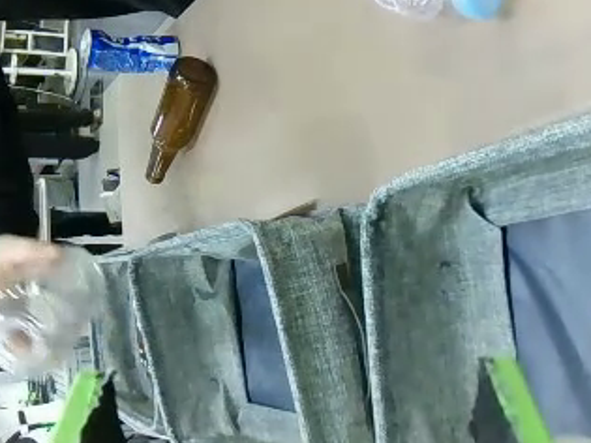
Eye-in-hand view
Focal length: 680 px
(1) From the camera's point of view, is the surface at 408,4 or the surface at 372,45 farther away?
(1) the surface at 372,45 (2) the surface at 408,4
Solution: (1) the surface at 372,45
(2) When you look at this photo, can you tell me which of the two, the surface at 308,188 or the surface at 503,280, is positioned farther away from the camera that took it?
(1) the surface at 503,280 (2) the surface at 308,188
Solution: (2) the surface at 308,188
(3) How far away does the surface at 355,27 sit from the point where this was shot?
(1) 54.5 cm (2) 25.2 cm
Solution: (1) 54.5 cm
